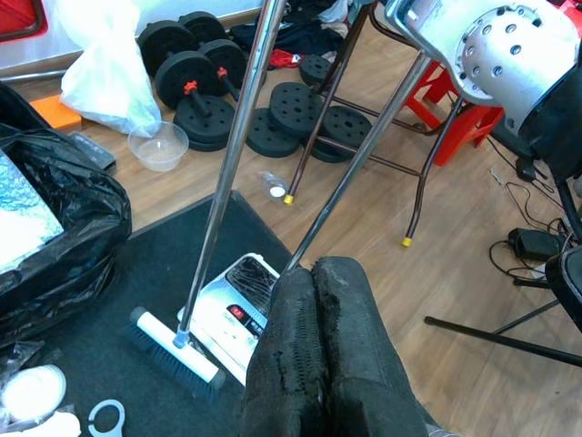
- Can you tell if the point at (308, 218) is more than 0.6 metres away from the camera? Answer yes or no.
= Yes
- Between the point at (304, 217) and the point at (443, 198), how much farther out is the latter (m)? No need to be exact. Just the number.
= 0.24
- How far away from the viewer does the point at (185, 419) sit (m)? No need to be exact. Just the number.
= 0.72
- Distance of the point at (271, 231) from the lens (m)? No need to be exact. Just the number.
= 1.02
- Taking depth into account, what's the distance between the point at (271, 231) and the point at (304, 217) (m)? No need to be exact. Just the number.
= 0.12
